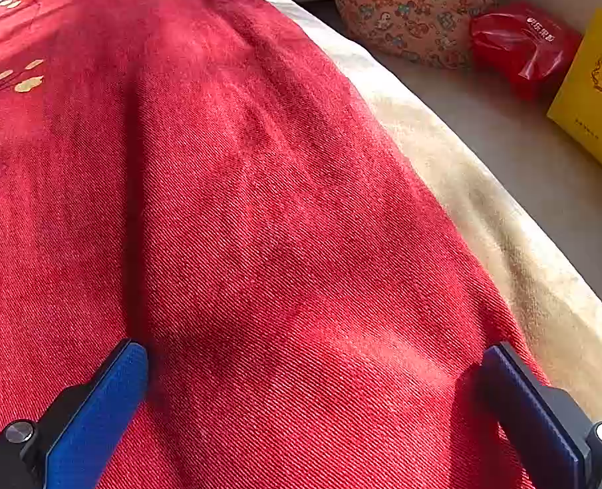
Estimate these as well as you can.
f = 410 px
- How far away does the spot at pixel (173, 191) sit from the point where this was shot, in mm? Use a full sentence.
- Relative to the camera, the spot at pixel (173, 191) sits at a depth of 113mm.
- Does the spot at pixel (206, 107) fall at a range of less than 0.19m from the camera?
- Yes
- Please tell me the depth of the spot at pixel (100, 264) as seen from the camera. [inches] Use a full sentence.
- The z-distance from the camera to the spot at pixel (100, 264) is 4.1in.
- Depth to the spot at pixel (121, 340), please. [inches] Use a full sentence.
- Seen from the camera, the spot at pixel (121, 340) lies at a depth of 3.5in.
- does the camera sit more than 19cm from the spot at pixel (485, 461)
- No
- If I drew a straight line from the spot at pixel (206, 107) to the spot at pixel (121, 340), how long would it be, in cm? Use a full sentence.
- The 3D distance between the spot at pixel (206, 107) and the spot at pixel (121, 340) comes to 8.6cm.
